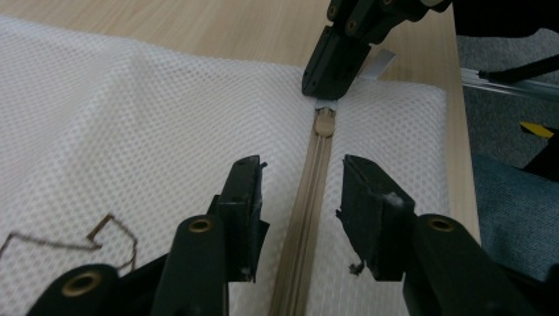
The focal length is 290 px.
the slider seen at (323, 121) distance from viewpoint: 0.168m.
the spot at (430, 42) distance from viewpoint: 0.217m.
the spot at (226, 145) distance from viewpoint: 0.159m.
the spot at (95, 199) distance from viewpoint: 0.140m.
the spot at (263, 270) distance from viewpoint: 0.131m.
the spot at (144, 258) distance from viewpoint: 0.128m.
